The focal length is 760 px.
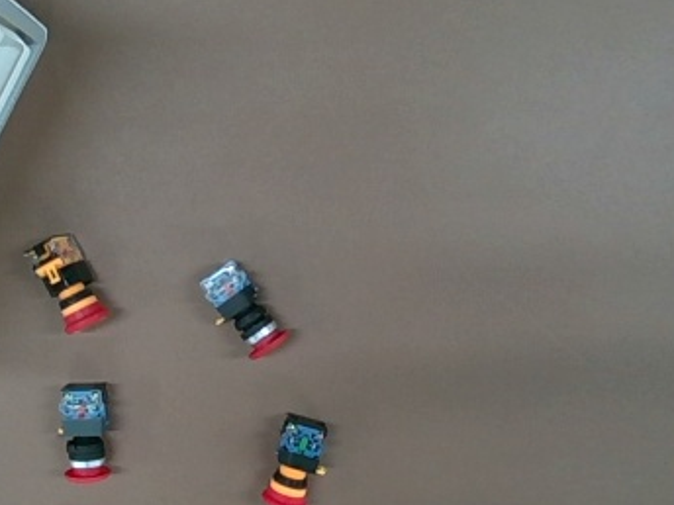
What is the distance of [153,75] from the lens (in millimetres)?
601

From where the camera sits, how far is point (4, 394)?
23.78 inches

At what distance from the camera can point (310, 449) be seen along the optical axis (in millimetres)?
607

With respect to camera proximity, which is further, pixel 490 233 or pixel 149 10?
pixel 490 233

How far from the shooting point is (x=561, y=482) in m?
0.665

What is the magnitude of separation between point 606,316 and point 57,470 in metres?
0.480

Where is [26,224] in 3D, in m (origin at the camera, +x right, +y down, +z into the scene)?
(-0.253, -0.024, 0.597)

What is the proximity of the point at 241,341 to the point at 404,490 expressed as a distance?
190 millimetres

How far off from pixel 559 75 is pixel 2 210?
46.2 cm

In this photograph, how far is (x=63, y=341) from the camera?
0.607 metres

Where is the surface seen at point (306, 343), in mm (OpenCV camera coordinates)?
(-26, 76, 631)

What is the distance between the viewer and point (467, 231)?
64.1 cm

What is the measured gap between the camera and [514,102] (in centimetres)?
63.8

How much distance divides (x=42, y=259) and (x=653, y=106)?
1.657ft

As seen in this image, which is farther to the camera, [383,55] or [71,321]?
[383,55]

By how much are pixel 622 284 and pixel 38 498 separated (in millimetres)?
524

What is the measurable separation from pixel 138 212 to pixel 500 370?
329 millimetres

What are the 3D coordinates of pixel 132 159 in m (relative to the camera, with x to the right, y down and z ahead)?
(-0.166, -0.075, 0.604)

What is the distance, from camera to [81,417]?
589 mm

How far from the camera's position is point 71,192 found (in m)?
0.600

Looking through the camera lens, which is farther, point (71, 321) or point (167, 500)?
point (167, 500)
